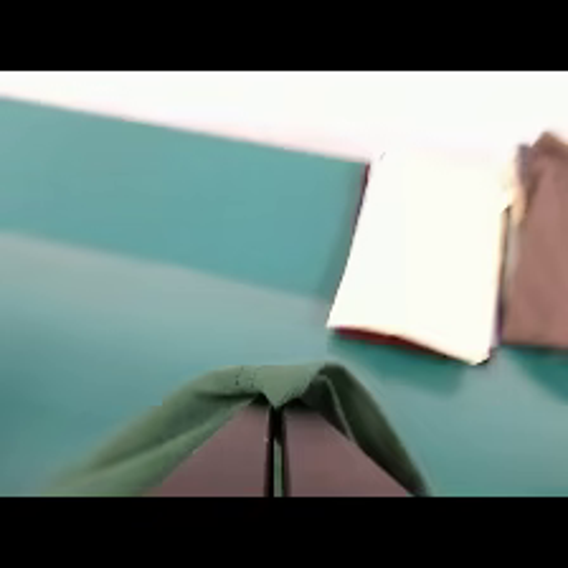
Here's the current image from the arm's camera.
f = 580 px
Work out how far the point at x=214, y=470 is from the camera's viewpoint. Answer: 115 mm
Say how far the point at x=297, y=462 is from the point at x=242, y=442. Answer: 15 mm
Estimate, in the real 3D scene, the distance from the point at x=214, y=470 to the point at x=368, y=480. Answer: 30 mm
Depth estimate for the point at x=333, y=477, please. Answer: 111 mm
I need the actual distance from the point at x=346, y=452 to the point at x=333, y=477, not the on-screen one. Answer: 12 mm
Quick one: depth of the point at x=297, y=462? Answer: 119 mm
